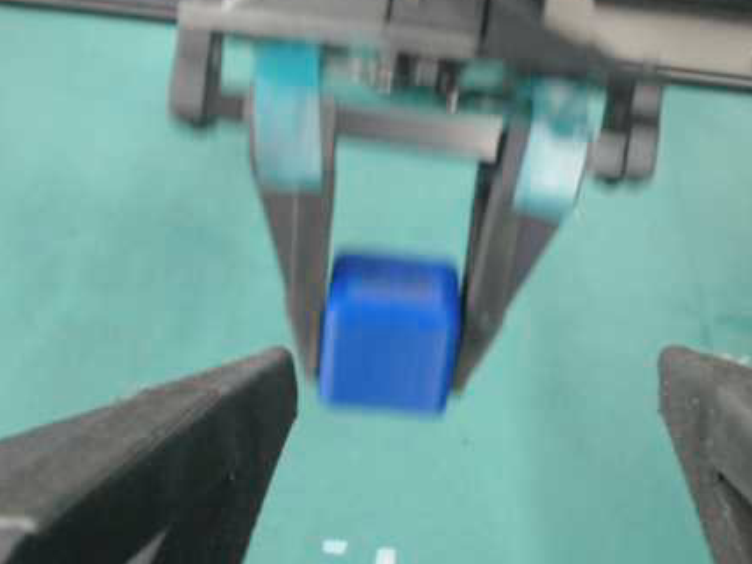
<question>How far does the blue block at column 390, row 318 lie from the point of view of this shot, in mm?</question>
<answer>Estimated at 276 mm.</answer>
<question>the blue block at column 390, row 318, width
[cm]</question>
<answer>3.3 cm or so.</answer>
